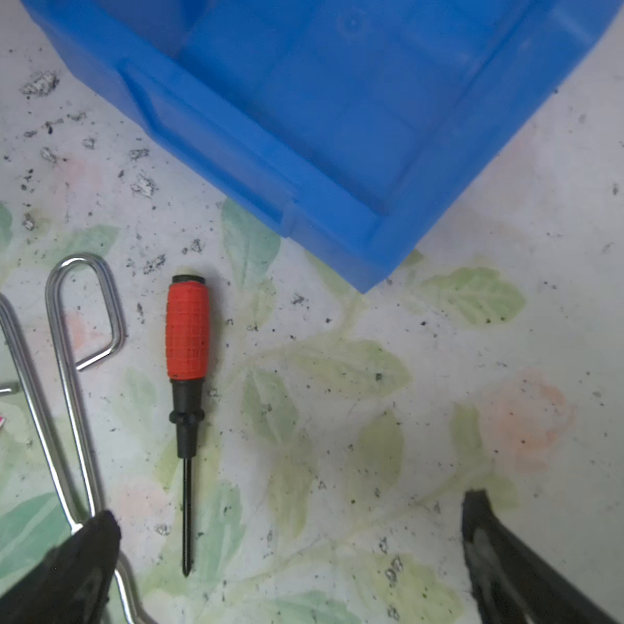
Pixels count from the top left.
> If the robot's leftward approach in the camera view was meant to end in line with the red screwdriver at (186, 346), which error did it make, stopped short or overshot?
stopped short
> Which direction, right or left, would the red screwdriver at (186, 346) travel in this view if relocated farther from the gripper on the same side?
left
